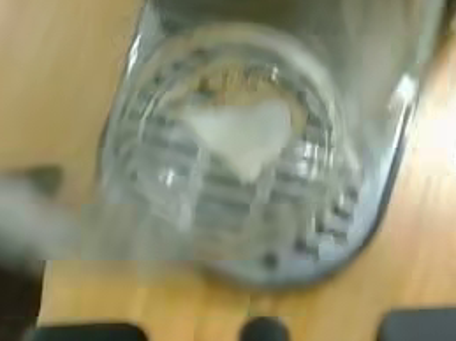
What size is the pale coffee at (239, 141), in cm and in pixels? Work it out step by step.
Physical size: about 2.4 cm
Opposite edges: (204, 146), (290, 136)
Size in pixels = sqrt((290 - 204)^2 + (146 - 136)^2) = 87 px
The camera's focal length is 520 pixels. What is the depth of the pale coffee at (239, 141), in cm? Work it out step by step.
Distance = focal length * physical size / size in pixels = 520 * 2.4 / 87 = 14.3 cm
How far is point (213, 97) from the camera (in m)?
0.145
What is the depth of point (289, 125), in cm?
14.1
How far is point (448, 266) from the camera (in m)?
0.160
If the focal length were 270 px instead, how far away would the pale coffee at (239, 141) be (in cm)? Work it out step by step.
Distance = focal length * physical size / size in pixels = 270 * 2.4 / 87 = 7.4 cm
